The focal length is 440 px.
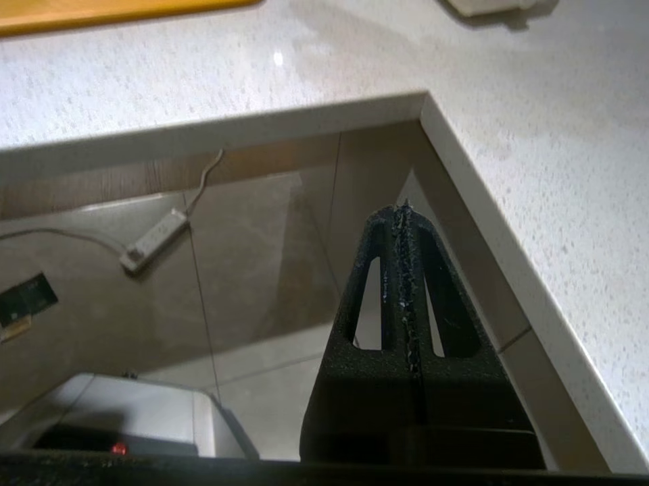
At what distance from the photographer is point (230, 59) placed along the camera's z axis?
40.4cm

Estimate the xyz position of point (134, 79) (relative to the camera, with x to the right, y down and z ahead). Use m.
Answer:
(-0.162, -0.140, 0.383)

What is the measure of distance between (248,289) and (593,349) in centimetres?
100.3

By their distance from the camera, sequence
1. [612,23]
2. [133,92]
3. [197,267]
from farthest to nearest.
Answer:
[197,267] → [612,23] → [133,92]

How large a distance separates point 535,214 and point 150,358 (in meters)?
1.008

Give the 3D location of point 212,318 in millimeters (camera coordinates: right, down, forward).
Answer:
(-290, 197, 1155)

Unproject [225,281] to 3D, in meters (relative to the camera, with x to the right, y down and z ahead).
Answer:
(-0.270, 0.107, 1.211)

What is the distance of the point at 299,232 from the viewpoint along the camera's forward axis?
4.302ft

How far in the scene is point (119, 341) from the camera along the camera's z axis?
1.103 m

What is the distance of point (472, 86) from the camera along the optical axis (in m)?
0.405

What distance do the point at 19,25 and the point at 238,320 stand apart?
85.4 centimetres

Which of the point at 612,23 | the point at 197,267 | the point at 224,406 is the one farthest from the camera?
the point at 197,267

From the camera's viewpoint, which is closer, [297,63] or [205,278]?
[297,63]

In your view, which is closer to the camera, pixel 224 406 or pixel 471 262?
pixel 471 262

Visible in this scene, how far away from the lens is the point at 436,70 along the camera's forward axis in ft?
1.353

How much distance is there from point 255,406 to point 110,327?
417 millimetres

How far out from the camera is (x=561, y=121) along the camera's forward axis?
1.271ft

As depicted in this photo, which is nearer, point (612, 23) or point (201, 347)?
point (612, 23)

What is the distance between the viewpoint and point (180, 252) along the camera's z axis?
1241mm

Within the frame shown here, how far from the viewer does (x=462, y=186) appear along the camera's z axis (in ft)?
1.242

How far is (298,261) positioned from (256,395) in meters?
0.384

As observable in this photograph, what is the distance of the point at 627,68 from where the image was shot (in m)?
0.432

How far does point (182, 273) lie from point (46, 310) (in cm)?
32.9
